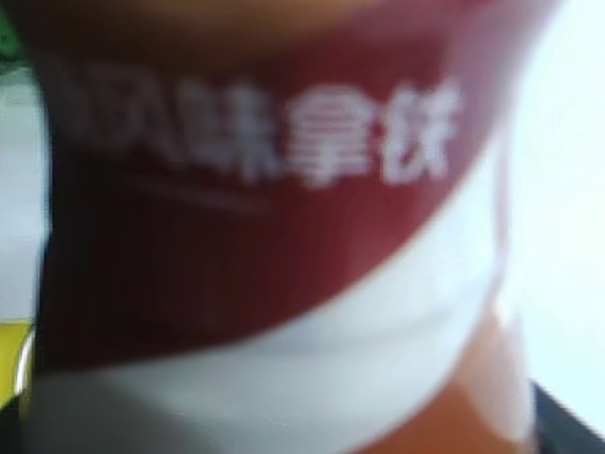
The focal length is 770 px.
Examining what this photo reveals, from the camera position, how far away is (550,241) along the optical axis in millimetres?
456

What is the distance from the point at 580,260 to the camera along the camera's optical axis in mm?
454

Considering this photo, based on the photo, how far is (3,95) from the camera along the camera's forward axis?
0.46m

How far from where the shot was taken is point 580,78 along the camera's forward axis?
0.46 metres

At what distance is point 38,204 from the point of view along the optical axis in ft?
1.48

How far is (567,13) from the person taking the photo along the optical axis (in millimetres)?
466

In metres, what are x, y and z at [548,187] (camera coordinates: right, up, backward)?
(0.144, 0.023, -0.460)

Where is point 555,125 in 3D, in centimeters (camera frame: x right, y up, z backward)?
(14.8, 5.9, -46.3)

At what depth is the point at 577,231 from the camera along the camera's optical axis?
0.46m

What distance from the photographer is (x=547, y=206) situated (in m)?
0.46

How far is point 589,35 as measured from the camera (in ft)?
1.53
